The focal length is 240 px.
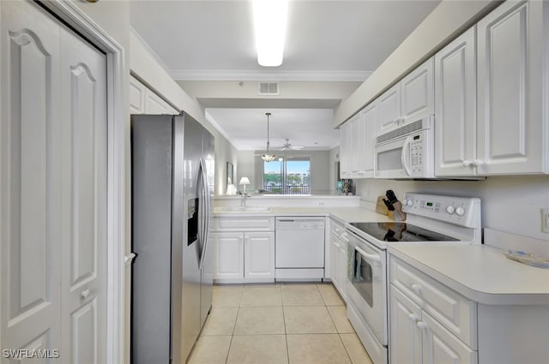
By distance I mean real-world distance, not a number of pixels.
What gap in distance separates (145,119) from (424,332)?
1.89 meters

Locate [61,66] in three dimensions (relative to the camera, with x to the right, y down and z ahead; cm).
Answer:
(-82, -45, 92)

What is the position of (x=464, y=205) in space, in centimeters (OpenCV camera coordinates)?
(124, 15, 155)

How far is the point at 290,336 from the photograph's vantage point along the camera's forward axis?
6.66ft

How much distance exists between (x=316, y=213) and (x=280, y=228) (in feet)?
1.66

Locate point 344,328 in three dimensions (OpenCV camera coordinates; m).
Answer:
(0.62, 1.31, 2.12)

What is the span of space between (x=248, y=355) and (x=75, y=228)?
5.01ft

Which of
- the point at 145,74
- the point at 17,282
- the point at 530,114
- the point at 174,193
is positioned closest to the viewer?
the point at 17,282

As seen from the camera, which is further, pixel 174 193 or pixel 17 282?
pixel 174 193

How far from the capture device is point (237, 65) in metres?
2.91

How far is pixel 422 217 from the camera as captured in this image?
2.03 meters

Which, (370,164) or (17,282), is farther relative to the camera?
(370,164)

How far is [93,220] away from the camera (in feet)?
3.59

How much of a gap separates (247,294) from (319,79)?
285 cm

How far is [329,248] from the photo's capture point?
3.02m

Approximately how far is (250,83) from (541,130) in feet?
9.19

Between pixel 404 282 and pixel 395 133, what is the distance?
1.18 metres

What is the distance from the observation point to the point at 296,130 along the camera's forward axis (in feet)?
22.1

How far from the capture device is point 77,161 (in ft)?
3.28

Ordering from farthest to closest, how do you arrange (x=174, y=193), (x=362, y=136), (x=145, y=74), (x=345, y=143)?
(x=345, y=143) → (x=362, y=136) → (x=145, y=74) → (x=174, y=193)

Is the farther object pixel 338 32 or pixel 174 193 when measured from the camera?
pixel 338 32

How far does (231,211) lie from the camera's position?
3.15 metres

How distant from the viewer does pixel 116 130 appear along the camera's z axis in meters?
1.19
